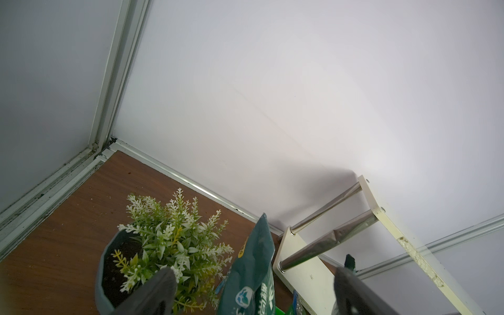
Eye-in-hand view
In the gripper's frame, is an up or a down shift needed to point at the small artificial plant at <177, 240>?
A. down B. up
A. down

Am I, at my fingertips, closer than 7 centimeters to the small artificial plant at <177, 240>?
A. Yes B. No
B. No

